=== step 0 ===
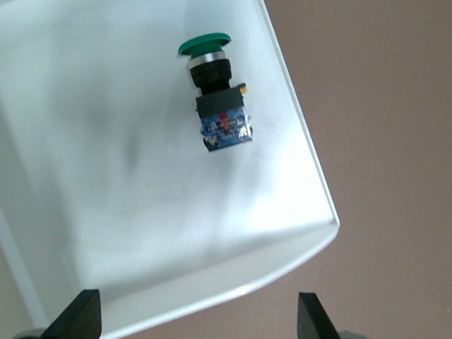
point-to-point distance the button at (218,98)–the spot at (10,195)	8.2 in
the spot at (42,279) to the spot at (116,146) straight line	5.6 in
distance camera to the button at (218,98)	9.6 in
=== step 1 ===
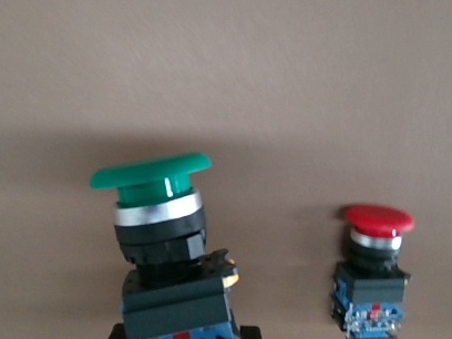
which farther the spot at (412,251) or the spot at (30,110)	The spot at (412,251)
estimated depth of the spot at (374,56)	10.2 in
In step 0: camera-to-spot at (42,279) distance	11.9 in
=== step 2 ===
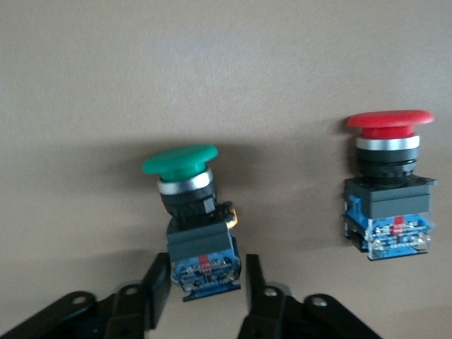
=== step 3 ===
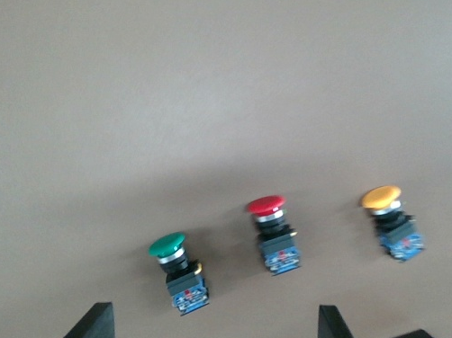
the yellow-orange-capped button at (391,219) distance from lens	14.5 in
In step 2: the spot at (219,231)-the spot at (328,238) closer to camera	The spot at (219,231)
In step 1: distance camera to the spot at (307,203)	10.5 in
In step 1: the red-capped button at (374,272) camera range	10.1 in
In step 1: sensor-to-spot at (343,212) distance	10.6 in
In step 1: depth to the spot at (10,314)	10.1 in
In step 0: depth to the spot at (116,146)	11.4 in
